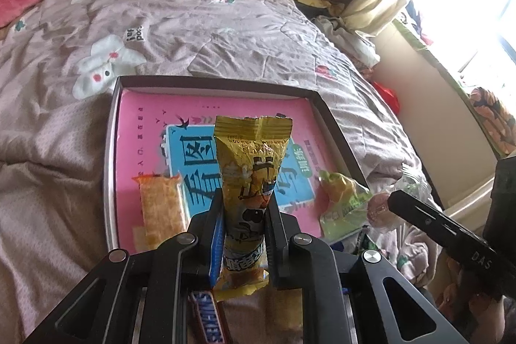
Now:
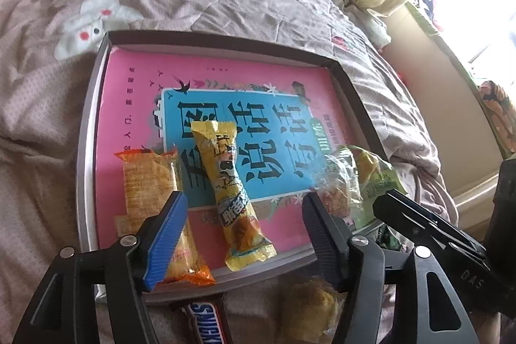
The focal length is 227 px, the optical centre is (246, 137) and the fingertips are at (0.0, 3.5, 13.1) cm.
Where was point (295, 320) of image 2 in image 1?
[280, 310]
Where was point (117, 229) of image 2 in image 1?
[134, 236]
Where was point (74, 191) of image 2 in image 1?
[101, 206]
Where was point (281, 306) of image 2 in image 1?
[269, 300]
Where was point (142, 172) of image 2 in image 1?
[155, 191]
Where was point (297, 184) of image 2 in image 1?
[280, 200]
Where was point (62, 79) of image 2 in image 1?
[83, 116]
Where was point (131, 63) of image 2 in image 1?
[139, 104]
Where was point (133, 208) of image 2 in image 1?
[149, 218]
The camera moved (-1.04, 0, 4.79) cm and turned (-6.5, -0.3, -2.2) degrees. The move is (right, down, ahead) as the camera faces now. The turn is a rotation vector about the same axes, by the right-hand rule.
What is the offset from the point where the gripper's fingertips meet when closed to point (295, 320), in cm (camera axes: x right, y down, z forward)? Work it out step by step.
In image 1: (280, 310)
Lens distortion: too large to triangulate
Depth by eye ≈ 12.2 cm
Right of the camera ≈ 3.6 cm
Down from the camera ≈ 13.3 cm
Offset = (right, down, depth) - fingertips = (3.6, 13.3, 12.2) - (0.0, 3.5, 13.1) = (3.6, 9.8, -0.9) cm
Between the fingers? no
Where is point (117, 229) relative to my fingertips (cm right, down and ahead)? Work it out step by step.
In image 1: (134, 236)
Lens distortion: too large to triangulate
Depth by eye ≈ 13.0 cm
Right of the camera ≈ -9.0 cm
Down from the camera ≈ 6.4 cm
Offset = (right, down, depth) - fingertips = (-9.0, 6.4, 13.0) - (0.0, 3.5, 13.1) = (-9.0, 2.9, -0.1) cm
Between the fingers? no
